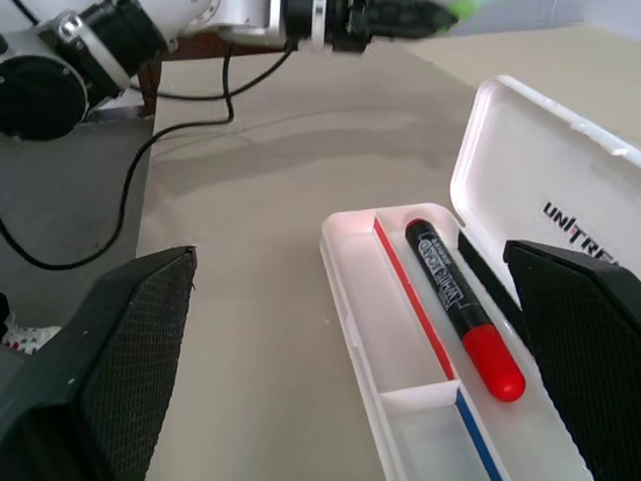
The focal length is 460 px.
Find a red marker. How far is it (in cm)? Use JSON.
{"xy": [501, 374], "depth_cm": 20.8}
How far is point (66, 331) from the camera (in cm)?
6.3
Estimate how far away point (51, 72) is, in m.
0.29
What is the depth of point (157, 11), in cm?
31.6
